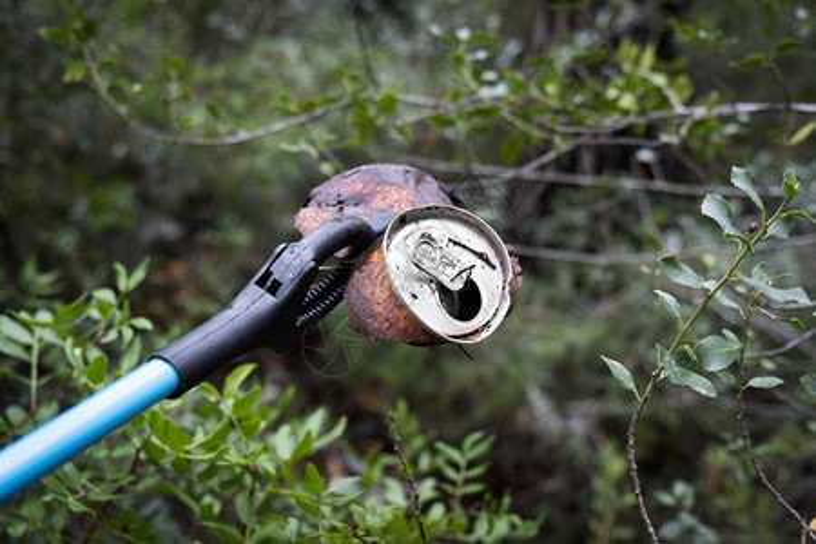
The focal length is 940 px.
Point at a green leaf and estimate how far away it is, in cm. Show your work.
Position in the image: (780, 292)
Edges: (742, 280), (809, 301)
Size in the image = √((809 − 742)² + (301 − 280)²) = 70 px
Real size ≈ 2.5 cm
Distance = focal length × real size / size in the image = 940 × 2.5 / 70 = 33.6 cm
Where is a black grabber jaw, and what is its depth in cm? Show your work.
Position in the image: (274, 301)
Edges: (173, 394), (390, 213)
Size in the image = √((390 − 173)² + (394 − 213)²) = 283 px
Real size ≈ 9.7 cm
Distance = focal length × real size / size in the image = 940 × 9.7 / 283 = 32.2 cm
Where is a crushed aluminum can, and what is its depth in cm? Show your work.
Position in the image: (372, 262)
Edges: (332, 178), (486, 334)
Size in the image = √((486 − 332)² + (334 − 178)²) = 219 px
Real size ≈ 8.0 cm
Distance = focal length × real size / size in the image = 940 × 8.0 / 219 = 34.3 cm
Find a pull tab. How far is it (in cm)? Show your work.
Position in the image: (439, 260)
Edges: (417, 236), (465, 283)
Size in the image = √((465 − 417)² + (283 − 236)²) = 67 px
Real size ≈ 2.4 cm
Distance = focal length × real size / size in the image = 940 × 2.4 / 67 = 33.7 cm
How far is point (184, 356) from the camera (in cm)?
30.7
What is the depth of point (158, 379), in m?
0.30
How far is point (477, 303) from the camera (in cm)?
34.6
